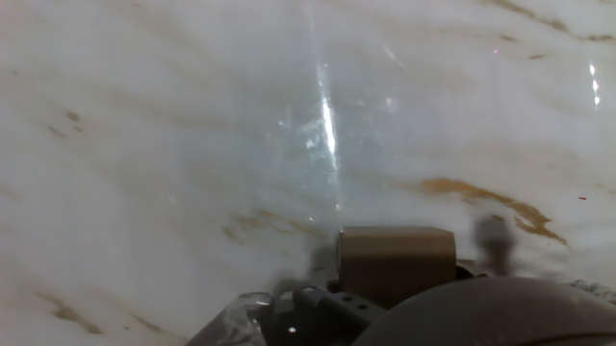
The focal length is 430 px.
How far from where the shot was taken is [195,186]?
317 millimetres

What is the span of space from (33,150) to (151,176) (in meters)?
0.090

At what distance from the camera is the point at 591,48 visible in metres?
0.312

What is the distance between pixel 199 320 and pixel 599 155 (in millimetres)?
308

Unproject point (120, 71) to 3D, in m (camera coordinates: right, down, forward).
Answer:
(-0.142, -0.077, 0.321)

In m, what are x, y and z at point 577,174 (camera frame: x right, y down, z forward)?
(0.187, -0.001, 0.310)

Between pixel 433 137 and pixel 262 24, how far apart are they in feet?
0.491

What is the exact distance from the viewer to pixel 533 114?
31.2cm

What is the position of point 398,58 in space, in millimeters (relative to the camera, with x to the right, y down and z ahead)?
(61, -86, 316)

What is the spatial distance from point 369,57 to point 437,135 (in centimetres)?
7.6

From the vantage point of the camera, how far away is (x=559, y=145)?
12.26 inches

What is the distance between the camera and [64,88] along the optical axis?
32.2cm

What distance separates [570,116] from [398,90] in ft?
0.402

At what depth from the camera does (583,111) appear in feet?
1.022

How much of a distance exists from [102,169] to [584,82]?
35.3cm

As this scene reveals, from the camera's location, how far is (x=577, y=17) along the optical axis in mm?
313

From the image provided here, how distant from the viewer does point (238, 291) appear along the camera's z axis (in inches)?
12.36

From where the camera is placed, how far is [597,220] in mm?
309
